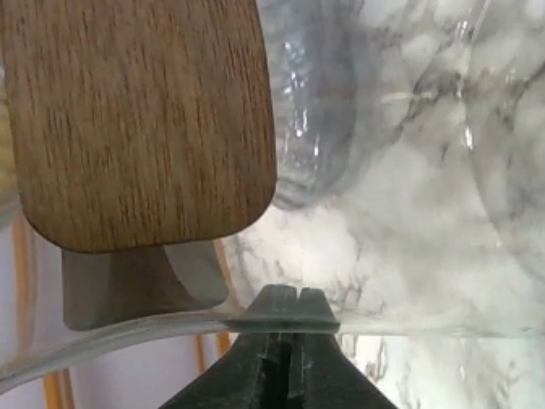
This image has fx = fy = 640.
Input: Depth estimate for point (513, 375), please. (in cm)
Output: 16.3 cm
Input: For point (375, 374) and point (498, 406), whose distance to the camera is larger?
Output: point (375, 374)
Input: How far back from the lens is point (477, 372) (cm)?
Output: 18.1 cm
Input: Where along the depth axis is point (521, 396), counting from the camera (cm)?
Output: 16.1 cm
